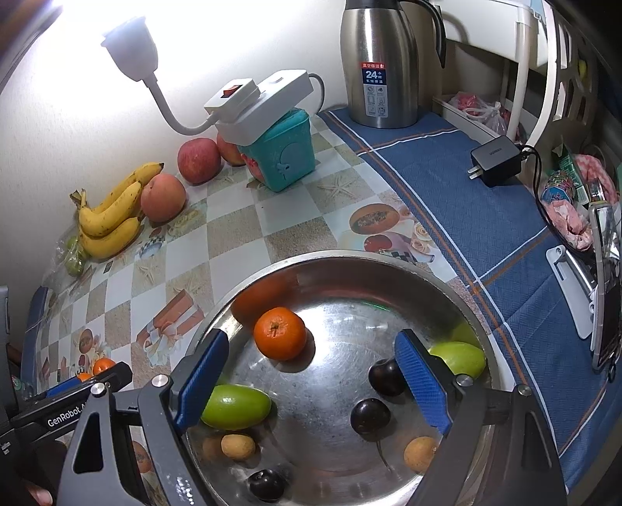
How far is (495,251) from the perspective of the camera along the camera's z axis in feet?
0.616

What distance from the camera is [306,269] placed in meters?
0.188

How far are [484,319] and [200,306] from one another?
10.46 inches

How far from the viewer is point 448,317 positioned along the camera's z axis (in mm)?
149

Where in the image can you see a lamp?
(131, 46)

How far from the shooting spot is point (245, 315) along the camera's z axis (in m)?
0.189

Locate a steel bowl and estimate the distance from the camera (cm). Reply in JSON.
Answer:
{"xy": [388, 265], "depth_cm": 17.0}

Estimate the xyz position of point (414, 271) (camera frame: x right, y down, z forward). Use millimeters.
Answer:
(77, 2, 163)

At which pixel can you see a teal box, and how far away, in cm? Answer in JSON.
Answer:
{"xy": [285, 155], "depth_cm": 24.8}

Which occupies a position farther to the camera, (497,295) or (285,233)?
(285,233)

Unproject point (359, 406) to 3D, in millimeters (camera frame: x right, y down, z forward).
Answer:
(33, 92, 137)

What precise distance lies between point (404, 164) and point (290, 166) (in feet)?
0.481

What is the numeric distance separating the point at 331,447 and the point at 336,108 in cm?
51.7

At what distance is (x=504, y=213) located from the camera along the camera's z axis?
0.207 meters

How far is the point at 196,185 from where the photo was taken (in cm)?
34.5

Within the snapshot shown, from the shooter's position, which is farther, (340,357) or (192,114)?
(192,114)

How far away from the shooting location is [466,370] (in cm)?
11.3

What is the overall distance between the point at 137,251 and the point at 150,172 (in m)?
0.129

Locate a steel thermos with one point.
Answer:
(379, 65)

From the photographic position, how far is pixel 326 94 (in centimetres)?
37.3

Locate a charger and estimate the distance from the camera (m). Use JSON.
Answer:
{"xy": [496, 159], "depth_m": 0.202}

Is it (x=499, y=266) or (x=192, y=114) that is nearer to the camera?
(x=499, y=266)
